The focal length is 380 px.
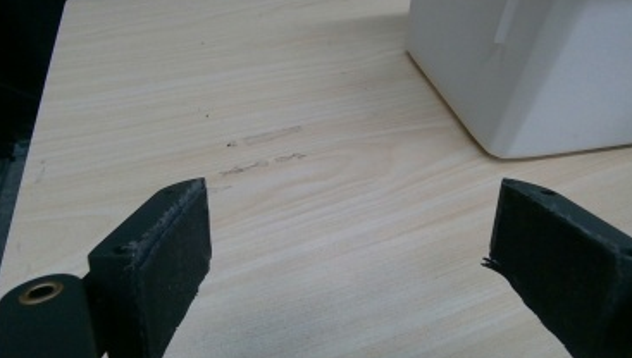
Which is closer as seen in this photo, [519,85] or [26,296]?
[26,296]

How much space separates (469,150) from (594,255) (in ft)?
0.59

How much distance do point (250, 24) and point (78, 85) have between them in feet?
0.53

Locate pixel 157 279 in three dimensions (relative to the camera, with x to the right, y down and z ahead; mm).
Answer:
(-30, 19, 72)

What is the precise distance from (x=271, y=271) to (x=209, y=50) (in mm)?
227

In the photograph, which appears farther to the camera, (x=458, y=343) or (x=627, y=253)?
(x=458, y=343)

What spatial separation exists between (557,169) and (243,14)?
1.033 ft

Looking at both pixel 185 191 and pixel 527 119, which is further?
pixel 527 119

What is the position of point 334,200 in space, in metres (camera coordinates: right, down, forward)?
(0.011, 0.012, 0.211)

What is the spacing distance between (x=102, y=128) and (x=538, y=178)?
0.931 ft

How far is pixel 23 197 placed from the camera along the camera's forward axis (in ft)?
0.70

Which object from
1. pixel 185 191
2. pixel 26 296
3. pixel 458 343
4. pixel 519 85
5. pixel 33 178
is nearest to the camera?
pixel 26 296

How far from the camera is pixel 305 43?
0.34 meters

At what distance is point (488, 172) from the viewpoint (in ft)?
0.74

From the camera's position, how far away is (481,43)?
0.21 m

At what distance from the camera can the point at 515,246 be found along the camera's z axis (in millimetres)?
93

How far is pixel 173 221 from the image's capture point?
0.261ft

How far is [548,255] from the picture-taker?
3.24 inches

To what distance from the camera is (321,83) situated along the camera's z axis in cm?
29.3

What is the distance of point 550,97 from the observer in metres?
0.19

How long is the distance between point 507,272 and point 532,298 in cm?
1.0

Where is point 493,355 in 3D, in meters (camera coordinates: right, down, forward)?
(0.074, 0.073, 0.155)

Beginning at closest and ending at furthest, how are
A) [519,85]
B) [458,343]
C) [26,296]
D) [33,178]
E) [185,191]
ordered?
[26,296] < [185,191] < [458,343] < [519,85] < [33,178]
